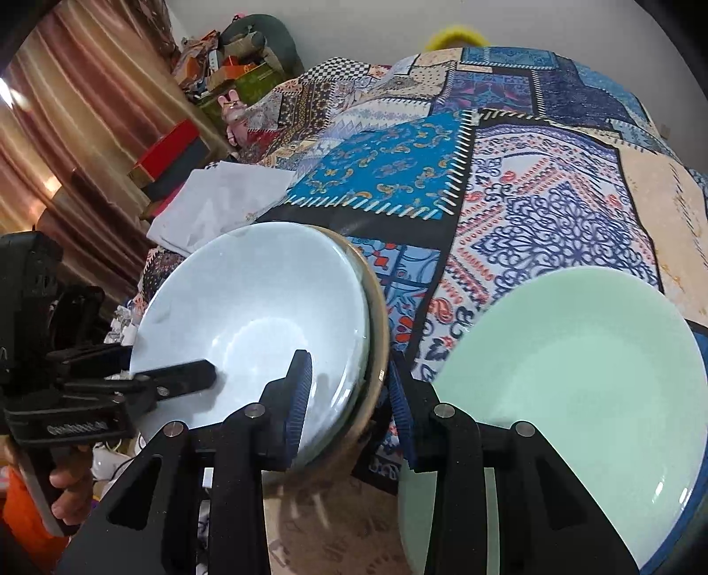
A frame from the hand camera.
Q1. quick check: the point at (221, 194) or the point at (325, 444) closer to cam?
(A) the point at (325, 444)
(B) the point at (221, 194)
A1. A

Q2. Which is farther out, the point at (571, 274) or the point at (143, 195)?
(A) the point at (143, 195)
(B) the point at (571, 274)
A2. A

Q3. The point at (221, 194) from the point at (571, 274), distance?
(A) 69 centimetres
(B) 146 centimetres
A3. A

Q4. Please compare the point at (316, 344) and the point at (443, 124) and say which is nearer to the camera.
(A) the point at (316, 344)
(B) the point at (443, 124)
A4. A

